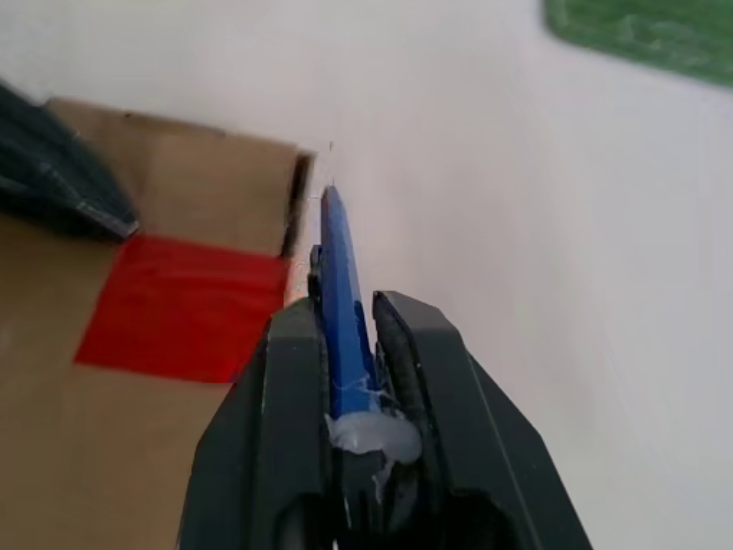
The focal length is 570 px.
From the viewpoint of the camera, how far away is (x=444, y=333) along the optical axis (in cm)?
7.7

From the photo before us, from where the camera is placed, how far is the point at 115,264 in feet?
0.520

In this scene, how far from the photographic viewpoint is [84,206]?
0.515ft

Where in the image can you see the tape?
(185, 308)

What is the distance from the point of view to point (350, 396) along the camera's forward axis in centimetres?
6.8

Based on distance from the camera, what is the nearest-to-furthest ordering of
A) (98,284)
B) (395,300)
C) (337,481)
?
1. (337,481)
2. (395,300)
3. (98,284)

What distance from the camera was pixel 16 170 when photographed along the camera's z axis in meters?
0.153

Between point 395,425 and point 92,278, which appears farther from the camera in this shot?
point 92,278

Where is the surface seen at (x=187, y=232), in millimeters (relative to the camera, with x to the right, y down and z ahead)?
(-55, -13, 171)

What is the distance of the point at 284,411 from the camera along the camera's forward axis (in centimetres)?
6.3

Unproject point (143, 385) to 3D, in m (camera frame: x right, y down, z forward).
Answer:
(-0.057, 0.028, 0.141)

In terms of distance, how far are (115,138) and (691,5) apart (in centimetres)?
43.6

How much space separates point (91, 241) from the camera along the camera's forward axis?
16.1 centimetres

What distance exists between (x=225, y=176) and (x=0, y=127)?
0.221 ft

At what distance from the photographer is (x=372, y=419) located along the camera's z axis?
65 mm

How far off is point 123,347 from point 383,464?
0.350 feet

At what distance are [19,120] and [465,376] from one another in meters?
0.155

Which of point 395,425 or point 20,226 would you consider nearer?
point 395,425
